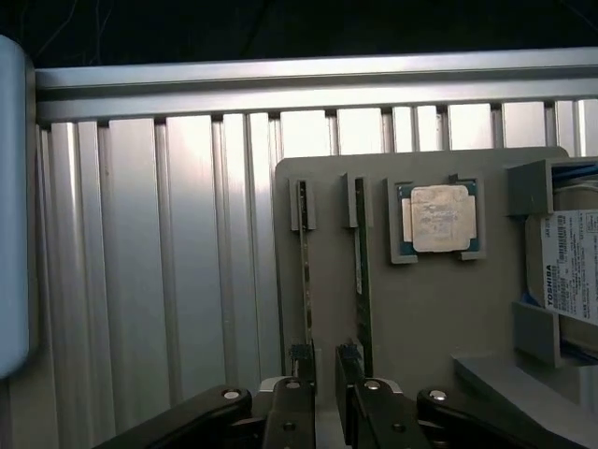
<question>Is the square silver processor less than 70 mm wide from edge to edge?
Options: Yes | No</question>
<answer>Yes</answer>
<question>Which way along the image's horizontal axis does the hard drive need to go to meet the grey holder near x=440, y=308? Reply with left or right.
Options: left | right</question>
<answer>left</answer>
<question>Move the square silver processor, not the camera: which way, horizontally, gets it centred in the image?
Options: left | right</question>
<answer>left</answer>
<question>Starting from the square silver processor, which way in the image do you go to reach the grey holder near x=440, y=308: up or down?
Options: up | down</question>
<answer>down</answer>
